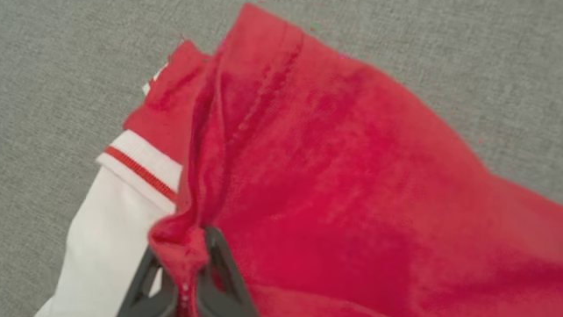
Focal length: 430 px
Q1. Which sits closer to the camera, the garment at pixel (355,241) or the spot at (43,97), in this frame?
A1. The garment at pixel (355,241)

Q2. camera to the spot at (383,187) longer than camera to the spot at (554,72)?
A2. No

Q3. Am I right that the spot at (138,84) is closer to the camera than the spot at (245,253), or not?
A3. No

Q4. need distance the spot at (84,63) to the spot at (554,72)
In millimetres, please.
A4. 196mm

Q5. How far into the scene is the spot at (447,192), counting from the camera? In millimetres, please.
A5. 152mm

